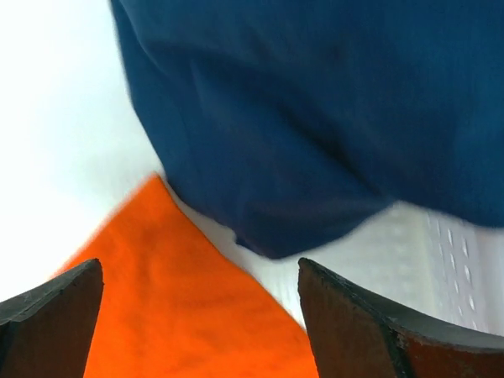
Check whether the orange t-shirt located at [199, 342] sits less than 10 centimeters away from the jaw tips. Answer yes or no. Yes
